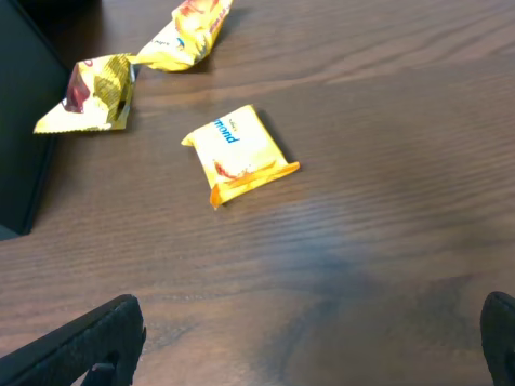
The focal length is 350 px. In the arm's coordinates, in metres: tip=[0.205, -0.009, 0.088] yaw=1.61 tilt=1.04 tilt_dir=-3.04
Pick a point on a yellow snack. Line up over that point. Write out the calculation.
Yellow snack: pixel (91, 109)
Spot straight below the gripper: (326, 375)
Error right in the picture ≈ -0.168 m
Error up in the picture ≈ 0.174 m
Picture right, in the arm's axes = (cos(yaw), sin(yaw)) = (cos(1.61), sin(1.61)) = (-0.039, 0.999)
Picture up, in the arm's axes = (-sin(yaw), cos(yaw)) = (-0.999, -0.039)
Move = error right × picture right + error up × picture up = -0.168 × (-0.039, 0.999) + 0.174 × (-0.999, -0.039) = (-0.167, -0.175) m
New position = tip + move = (0.205, -0.009) + (-0.167, -0.175) = (0.038, -0.184) m
Distance to move = √((-0.167)² + (-0.175)²) = 0.242 m
Lined up before the move (within 0.02 m)? 0.242 ≥ 0.02, so no
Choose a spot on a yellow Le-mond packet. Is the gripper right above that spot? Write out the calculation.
Yellow Le-mond packet: pixel (240, 156)
Spot straight below the gripper: (326, 375)
Error right in the picture ≈ -0.051 m
Error up in the picture ≈ 0.125 m
Picture right, in the arm's axes = (cos(yaw), sin(yaw)) = (cos(1.61), sin(1.61)) = (-0.039, 0.999)
Picture up, in the arm's axes = (-sin(yaw), cos(yaw)) = (-0.999, -0.039)
Move = error right × picture right + error up × picture up = -0.051 × (-0.039, 0.999) + 0.125 × (-0.999, -0.039) = (-0.123, -0.056) m
New position = tip + move = (0.205, -0.009) + (-0.123, -0.056) = (0.082, -0.065) m
Distance to move = √((-0.123)² + (-0.056)²) = 0.135 m
Lined up (within 0.02 m)? 0.135 ≥ 0.02, so no
